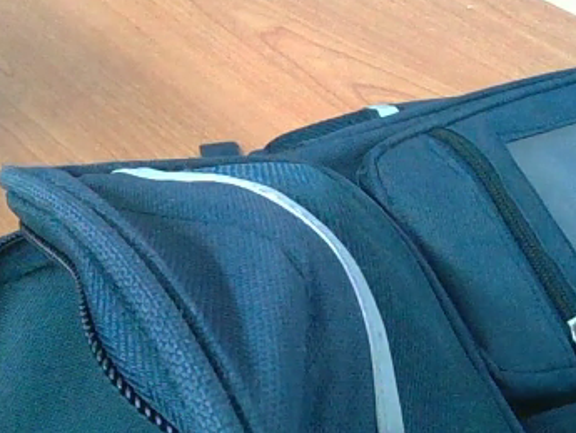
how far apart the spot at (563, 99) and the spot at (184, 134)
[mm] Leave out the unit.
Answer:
246
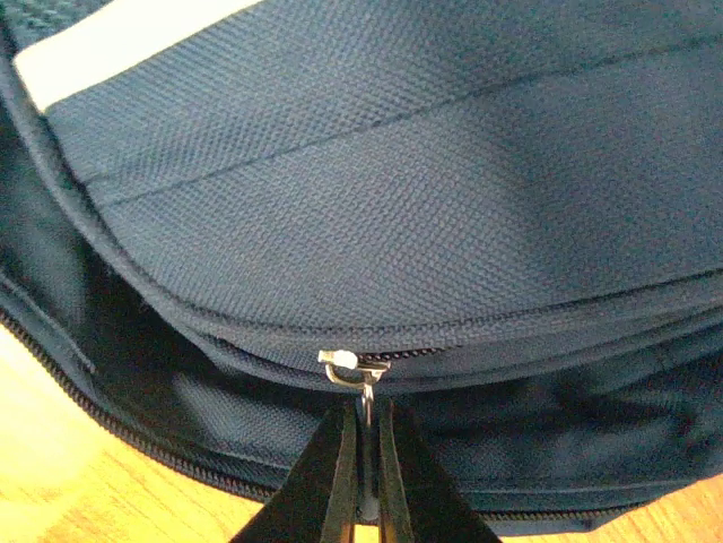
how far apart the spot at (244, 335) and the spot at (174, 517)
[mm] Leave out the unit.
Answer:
137
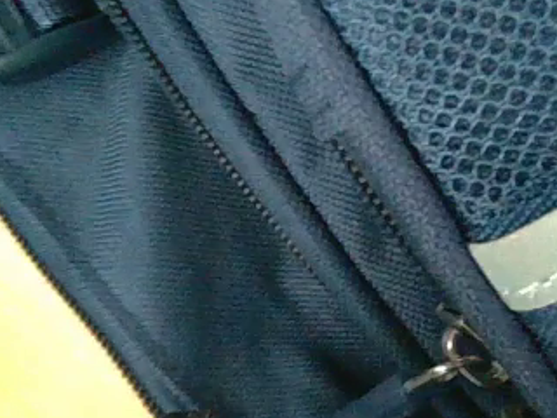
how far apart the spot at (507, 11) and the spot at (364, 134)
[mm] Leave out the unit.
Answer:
20
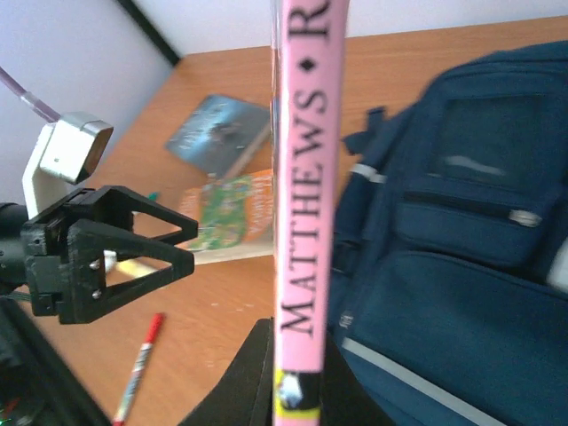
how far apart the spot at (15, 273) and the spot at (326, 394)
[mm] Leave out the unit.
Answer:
261
